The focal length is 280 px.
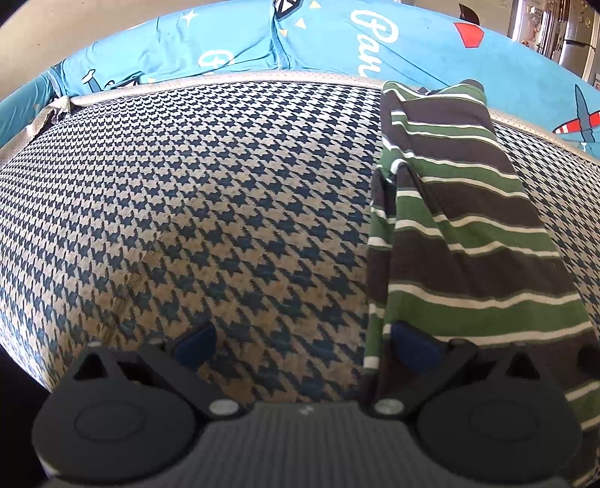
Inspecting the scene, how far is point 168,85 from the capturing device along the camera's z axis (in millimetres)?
427

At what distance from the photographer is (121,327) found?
0.15 meters

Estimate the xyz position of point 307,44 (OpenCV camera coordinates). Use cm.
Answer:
(0.2, -36.6, 37.5)

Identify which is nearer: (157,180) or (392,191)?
(392,191)

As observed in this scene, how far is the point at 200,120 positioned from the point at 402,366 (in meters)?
0.36

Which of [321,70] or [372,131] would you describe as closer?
[372,131]

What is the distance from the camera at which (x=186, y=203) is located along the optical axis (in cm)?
22.3

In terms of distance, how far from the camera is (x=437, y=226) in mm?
178

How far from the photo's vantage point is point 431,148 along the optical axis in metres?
0.24

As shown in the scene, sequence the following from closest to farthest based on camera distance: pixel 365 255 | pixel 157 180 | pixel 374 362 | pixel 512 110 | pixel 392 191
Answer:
pixel 374 362
pixel 365 255
pixel 392 191
pixel 157 180
pixel 512 110

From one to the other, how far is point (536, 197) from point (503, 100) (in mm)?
255

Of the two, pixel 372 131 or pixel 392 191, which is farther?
pixel 372 131

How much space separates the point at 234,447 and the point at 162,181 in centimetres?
26.7

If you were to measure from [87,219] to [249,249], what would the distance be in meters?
0.19

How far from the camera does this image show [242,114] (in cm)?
32.2

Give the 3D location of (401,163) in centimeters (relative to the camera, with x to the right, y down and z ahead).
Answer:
(7.7, -7.7, 20.6)

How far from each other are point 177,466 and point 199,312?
12.6cm

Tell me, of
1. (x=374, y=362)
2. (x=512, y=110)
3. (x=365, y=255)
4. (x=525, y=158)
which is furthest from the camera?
(x=512, y=110)

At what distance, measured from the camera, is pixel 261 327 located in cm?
15.4

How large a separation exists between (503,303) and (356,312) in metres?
0.10

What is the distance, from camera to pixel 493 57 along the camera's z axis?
308 mm

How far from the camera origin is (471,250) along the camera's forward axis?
0.18 m

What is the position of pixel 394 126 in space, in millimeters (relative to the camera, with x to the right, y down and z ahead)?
(89, -133, 249)
